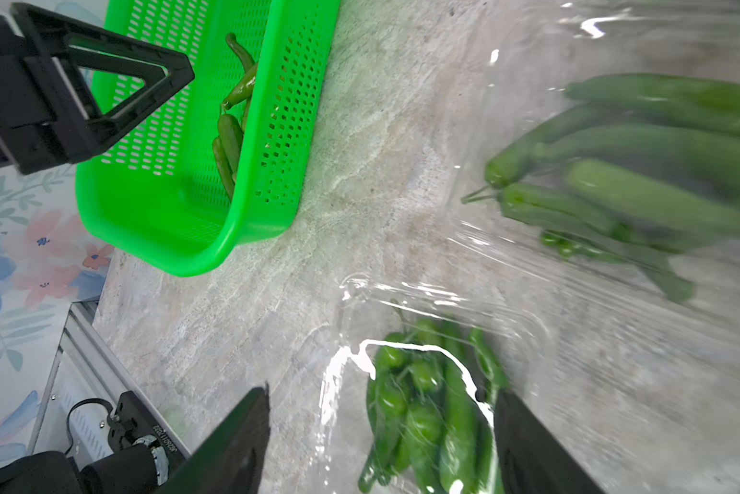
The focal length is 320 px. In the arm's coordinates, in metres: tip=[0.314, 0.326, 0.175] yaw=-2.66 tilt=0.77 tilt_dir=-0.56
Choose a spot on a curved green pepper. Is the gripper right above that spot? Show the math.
Curved green pepper: pixel (724, 107)
Spot straight below the gripper: (480, 337)
Gap right in the picture ≈ 0.127 m
Gap up in the picture ≈ 0.112 m
Picture right, in the arm's axes = (cos(yaw), sin(yaw)) = (cos(-2.66), sin(-2.66)) = (-0.886, -0.463)
Picture up, in the arm's axes = (-sin(yaw), cos(yaw)) = (0.463, -0.886)
Move = gap right × picture right + gap up × picture up = 0.127 × (-0.886, -0.463) + 0.112 × (0.463, -0.886) = (-0.061, -0.158) m
Target = tip + move = (0.314, 0.326) + (-0.061, -0.158) = (0.253, 0.168) m
Length of the move = √((-0.061)² + (-0.158)²) = 0.169 m
Lined up (within 0.02 m)? 0.169 ≥ 0.02, so no
